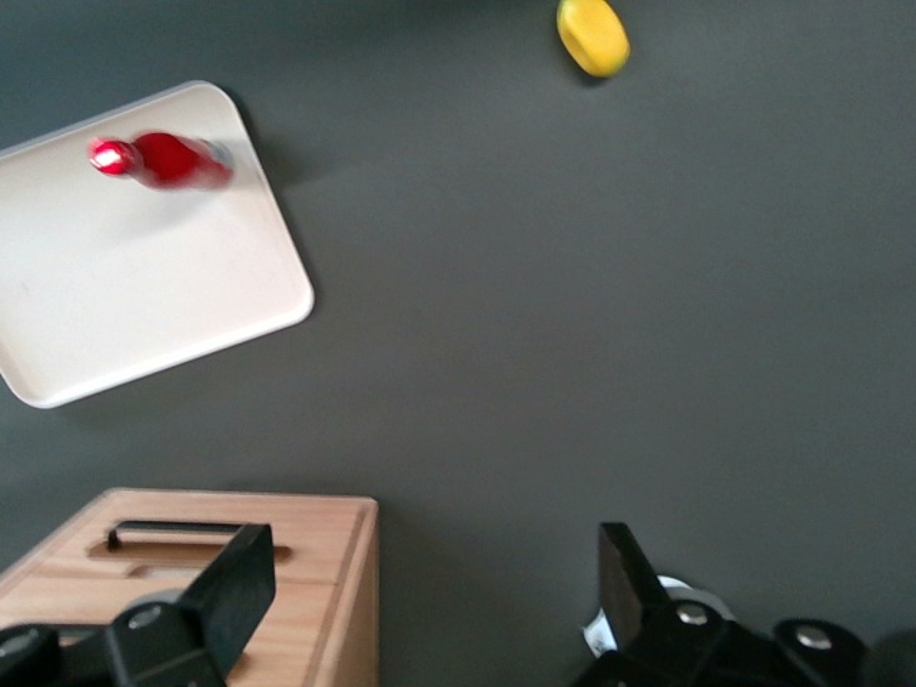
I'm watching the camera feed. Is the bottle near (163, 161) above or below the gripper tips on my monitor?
Above.

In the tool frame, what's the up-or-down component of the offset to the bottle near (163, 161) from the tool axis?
165 mm up.

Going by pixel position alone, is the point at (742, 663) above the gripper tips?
No.

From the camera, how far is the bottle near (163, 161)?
448 mm.

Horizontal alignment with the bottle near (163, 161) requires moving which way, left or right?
Left.

